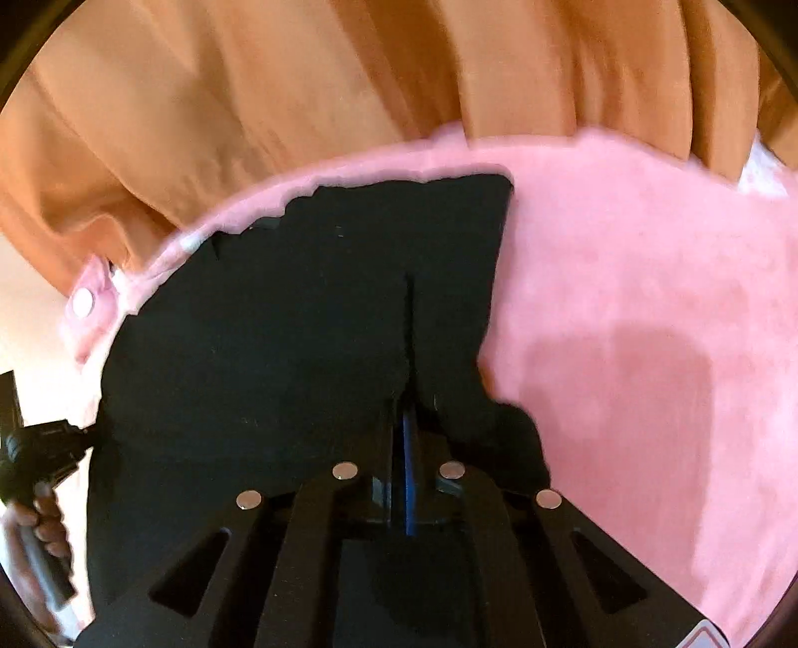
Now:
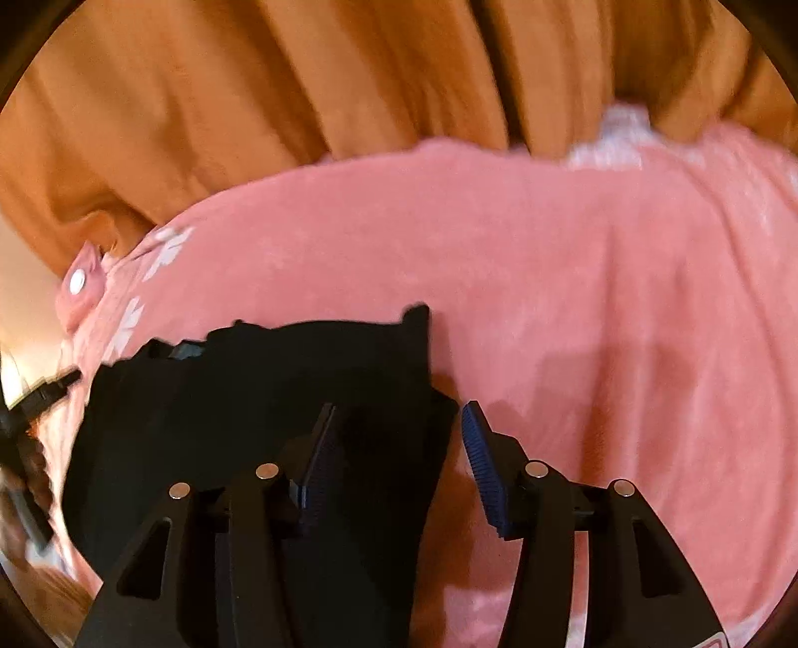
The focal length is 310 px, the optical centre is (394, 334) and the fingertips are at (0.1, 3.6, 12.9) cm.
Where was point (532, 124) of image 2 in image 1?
[720, 134]
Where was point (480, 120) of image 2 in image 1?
[662, 117]
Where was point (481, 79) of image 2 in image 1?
[675, 65]
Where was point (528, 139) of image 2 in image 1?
[709, 151]
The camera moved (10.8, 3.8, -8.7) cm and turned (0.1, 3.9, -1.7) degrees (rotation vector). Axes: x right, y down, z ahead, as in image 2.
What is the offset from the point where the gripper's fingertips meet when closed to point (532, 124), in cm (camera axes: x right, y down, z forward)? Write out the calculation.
Same point in image 1: (720, 134)
Lens distortion: too large to triangulate
Depth ~ 19.5 cm
Right of the camera ~ 11.5 cm
Down from the camera ~ -17.4 cm
From the fingertips = (right, down, depth) - fingertips = (11.5, -17.4, 19.5) - (0.1, 3.6, 12.9) = (11.4, -21.0, 6.6) cm
If I closed now, would that point be between the fingertips? no
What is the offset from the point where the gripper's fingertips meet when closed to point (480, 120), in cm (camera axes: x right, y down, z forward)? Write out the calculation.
Same point in image 1: (662, 117)
Lens distortion: too large to triangulate
Depth ~ 22.1 cm
Right of the camera ~ 7.7 cm
Down from the camera ~ -19.1 cm
From the fingertips = (right, down, depth) - fingertips = (7.7, -19.1, 22.1) - (0.1, 3.6, 12.9) = (7.6, -22.7, 9.2) cm
If I closed now, would that point be between the fingertips? no
